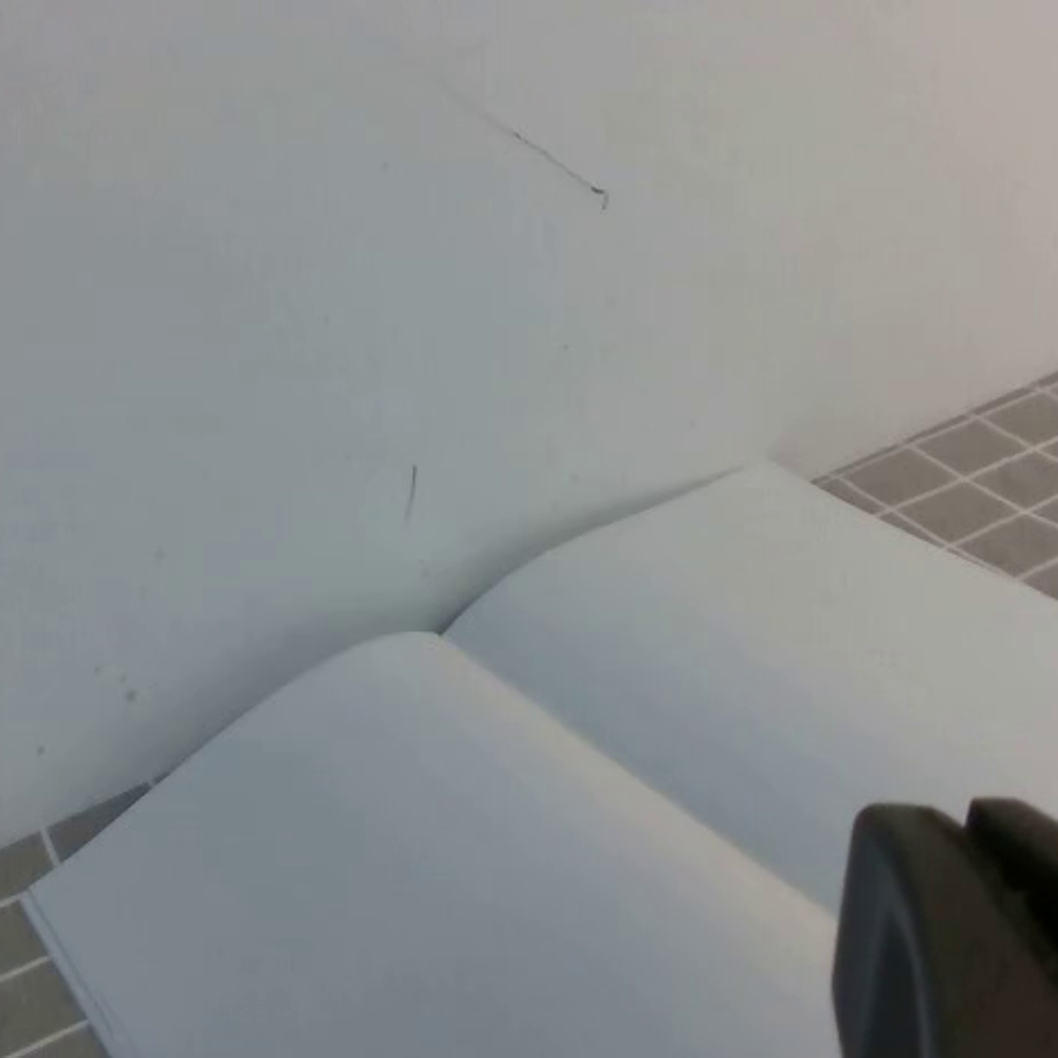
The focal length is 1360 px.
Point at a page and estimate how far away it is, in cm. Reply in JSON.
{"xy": [402, 880], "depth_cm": 52.9}
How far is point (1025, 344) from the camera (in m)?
0.81
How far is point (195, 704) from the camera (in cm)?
64.2
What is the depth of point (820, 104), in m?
0.63
